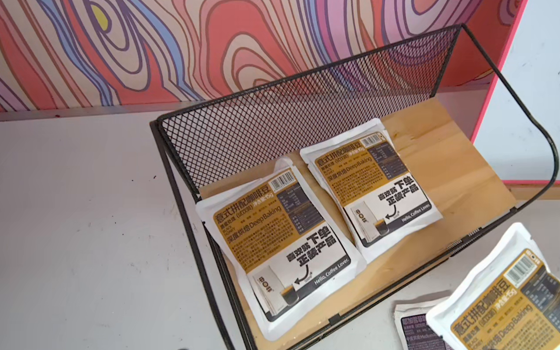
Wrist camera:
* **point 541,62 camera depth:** 0.318 m
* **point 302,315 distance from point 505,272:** 0.152 m
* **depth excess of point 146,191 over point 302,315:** 0.257 m
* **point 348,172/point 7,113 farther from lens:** Point 7,113
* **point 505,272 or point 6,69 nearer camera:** Point 505,272
